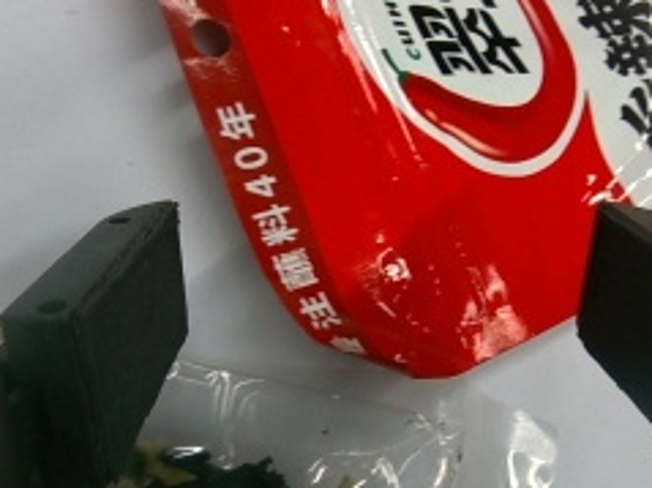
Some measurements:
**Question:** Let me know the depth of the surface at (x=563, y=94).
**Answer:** 15.1 centimeters.

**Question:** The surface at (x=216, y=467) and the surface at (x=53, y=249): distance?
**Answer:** 4.9 centimeters.

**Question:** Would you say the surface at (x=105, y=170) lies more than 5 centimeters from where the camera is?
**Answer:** Yes.

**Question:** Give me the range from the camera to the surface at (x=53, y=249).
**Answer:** 10.9 centimeters.

